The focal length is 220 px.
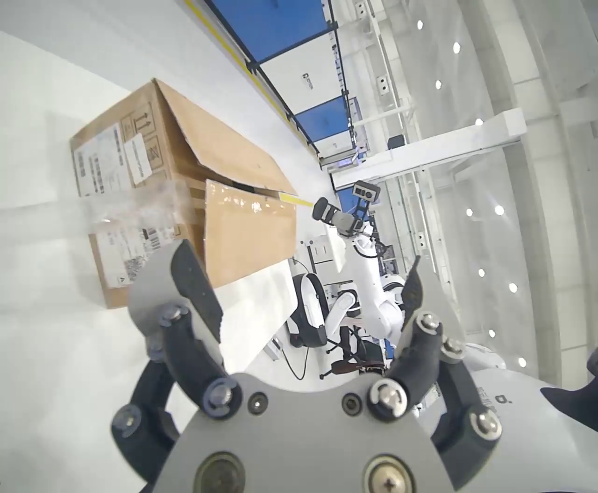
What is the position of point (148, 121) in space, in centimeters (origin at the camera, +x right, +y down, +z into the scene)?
(-17.1, -13.6, 23.2)

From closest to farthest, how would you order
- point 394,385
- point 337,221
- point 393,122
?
point 394,385, point 337,221, point 393,122

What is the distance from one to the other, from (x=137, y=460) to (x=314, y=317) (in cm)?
215.6

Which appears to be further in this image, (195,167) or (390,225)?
(390,225)

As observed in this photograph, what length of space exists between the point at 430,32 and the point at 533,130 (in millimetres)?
3364

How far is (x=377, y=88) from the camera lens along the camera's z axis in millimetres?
5329

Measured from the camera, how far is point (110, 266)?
0.884ft

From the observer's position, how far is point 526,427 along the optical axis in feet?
0.884

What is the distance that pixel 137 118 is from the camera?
0.770ft

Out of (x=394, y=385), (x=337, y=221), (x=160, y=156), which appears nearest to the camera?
(x=394, y=385)

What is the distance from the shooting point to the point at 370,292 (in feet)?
2.362

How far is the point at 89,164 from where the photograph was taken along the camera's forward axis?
25.8 centimetres

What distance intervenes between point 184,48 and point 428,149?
16.341 ft

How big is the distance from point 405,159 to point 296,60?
3494mm

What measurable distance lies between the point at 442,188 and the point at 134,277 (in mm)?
6724

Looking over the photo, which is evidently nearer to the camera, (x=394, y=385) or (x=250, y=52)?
(x=394, y=385)

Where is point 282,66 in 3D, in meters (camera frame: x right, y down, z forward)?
(-0.306, -2.311, 2.768)

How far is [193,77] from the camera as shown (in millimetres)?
1593

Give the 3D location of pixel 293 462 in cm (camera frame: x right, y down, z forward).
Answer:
(-0.3, 4.8, 4.7)

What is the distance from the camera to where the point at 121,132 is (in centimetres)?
24.1

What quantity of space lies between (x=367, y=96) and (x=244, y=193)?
21.285 ft

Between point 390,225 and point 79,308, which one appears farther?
point 390,225

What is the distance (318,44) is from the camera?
2.536m
